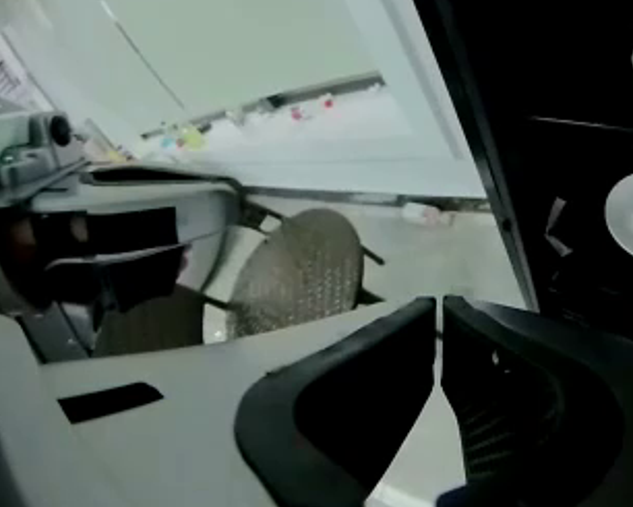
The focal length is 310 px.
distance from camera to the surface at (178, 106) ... 201.0 centimetres.
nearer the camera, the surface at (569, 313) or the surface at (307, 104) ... The surface at (569, 313).
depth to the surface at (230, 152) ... 158.0 centimetres.
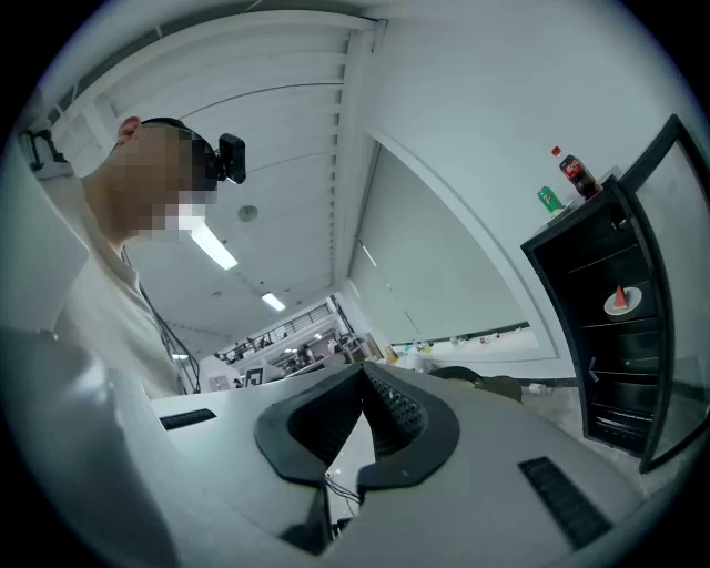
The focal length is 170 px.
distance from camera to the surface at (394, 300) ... 272.2 centimetres.
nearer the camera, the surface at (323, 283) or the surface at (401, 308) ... The surface at (401, 308).
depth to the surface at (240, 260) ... 220.8 centimetres.
